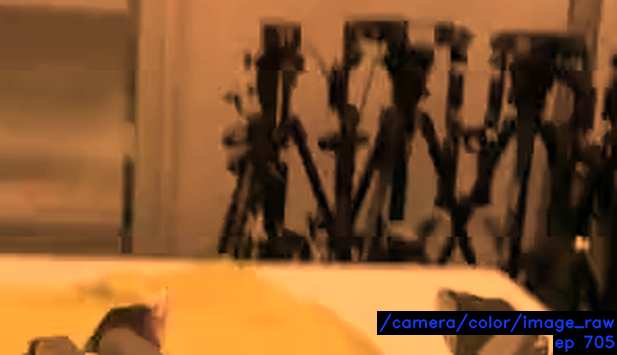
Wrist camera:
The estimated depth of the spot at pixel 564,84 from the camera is 1.42m.
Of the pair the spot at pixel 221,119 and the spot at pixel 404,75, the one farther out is the spot at pixel 221,119.
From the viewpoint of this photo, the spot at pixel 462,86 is 1.55m away.
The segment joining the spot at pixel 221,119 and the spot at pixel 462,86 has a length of 0.60m.
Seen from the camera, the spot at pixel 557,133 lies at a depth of 1.39m.
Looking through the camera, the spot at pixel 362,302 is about 0.54m away.
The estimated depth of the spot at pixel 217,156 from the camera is 1.76m.
